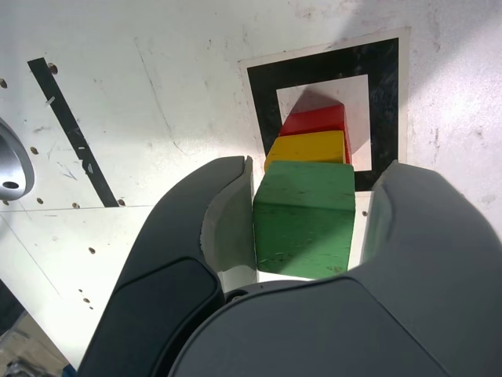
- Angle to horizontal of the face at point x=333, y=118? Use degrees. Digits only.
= 88
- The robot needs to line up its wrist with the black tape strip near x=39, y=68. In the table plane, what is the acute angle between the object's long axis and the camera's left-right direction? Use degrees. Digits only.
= 76
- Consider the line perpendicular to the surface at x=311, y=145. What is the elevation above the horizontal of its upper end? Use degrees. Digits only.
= 5
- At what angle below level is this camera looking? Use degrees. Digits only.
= 56
